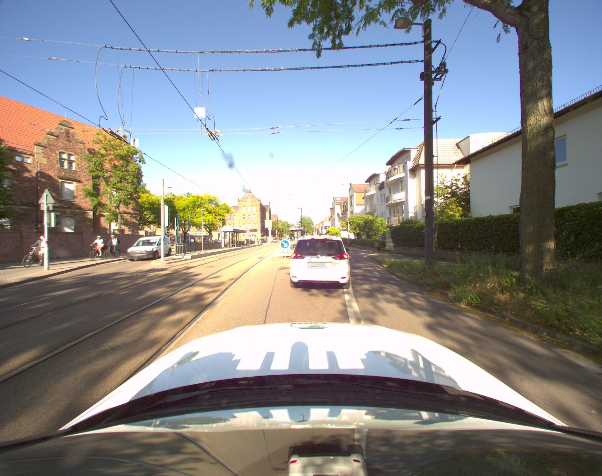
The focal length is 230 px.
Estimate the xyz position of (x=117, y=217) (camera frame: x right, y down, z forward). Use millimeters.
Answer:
(-26863, -2723, 32198)

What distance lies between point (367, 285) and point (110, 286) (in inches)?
341

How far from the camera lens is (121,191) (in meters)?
30.7

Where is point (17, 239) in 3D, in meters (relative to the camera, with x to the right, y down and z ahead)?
(-18.95, 0.16, 14.86)

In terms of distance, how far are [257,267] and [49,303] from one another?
7.54 meters

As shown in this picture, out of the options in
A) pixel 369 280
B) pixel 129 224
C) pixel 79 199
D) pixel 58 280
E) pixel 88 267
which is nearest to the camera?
pixel 369 280

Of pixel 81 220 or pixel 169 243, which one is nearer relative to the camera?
pixel 169 243

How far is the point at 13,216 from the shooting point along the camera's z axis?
16281 millimetres

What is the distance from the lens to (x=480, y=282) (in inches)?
213

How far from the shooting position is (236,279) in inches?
344

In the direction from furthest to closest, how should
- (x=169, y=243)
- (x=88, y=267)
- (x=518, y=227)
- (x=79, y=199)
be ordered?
(x=79, y=199)
(x=169, y=243)
(x=88, y=267)
(x=518, y=227)

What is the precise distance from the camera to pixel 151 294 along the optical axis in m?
6.48

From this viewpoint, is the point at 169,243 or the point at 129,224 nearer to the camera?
the point at 169,243

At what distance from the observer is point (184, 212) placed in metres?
53.7

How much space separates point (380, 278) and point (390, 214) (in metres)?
23.2

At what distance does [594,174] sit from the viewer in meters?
9.91

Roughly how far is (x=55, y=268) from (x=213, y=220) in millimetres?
41290

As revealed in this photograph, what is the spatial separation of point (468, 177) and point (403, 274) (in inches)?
601

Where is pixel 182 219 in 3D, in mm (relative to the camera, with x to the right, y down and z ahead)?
(-28533, -3965, 52498)

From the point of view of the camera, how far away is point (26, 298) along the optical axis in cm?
635

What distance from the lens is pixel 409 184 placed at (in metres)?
24.7

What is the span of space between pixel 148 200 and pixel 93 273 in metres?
53.9

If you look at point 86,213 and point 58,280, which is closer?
point 58,280
